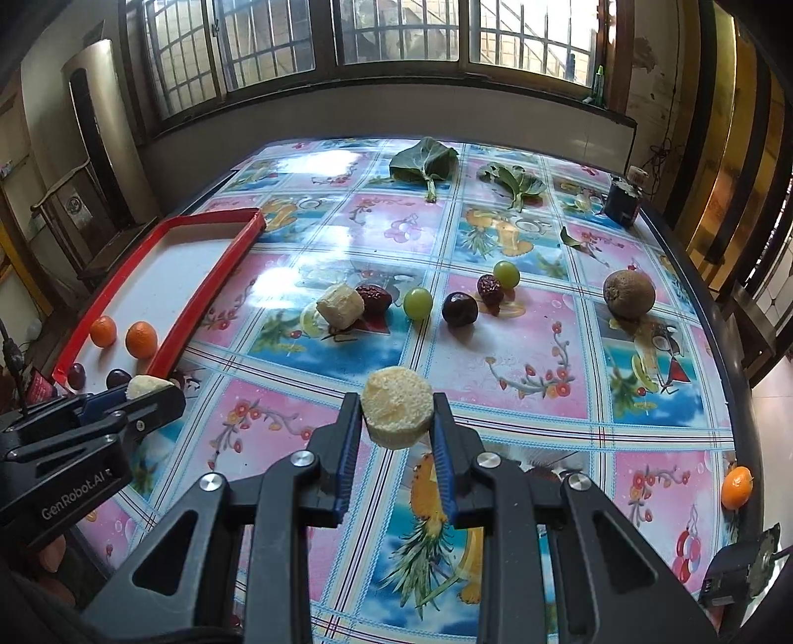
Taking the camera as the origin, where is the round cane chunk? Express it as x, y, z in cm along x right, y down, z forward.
(0.2, 3.1, 10.7)

